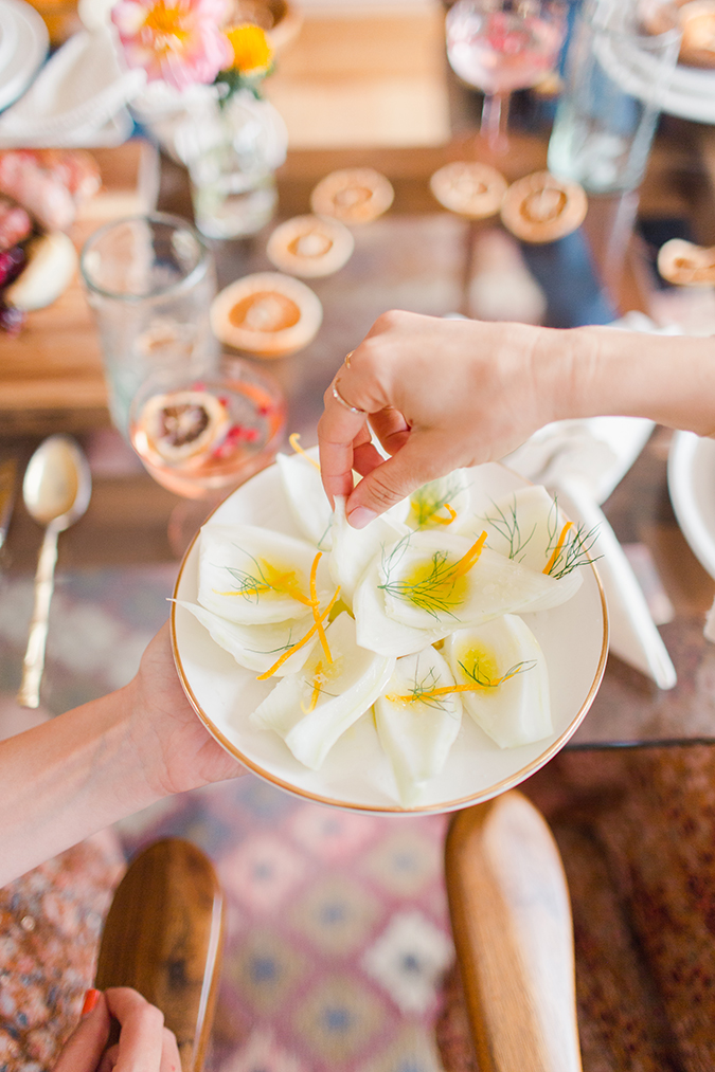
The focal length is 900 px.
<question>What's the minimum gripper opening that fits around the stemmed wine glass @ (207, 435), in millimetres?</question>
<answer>roughly 89 mm</answer>
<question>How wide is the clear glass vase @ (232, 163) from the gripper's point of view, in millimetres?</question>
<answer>roughly 76 mm</answer>
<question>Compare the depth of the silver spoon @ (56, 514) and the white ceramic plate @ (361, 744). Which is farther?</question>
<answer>the silver spoon</answer>
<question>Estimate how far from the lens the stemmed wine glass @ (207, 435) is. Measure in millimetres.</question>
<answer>roughly 556 mm</answer>
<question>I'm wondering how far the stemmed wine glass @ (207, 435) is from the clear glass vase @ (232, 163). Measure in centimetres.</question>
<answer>roughly 23.9 cm</answer>
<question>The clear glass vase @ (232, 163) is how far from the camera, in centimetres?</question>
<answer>roughly 66.5 cm</answer>
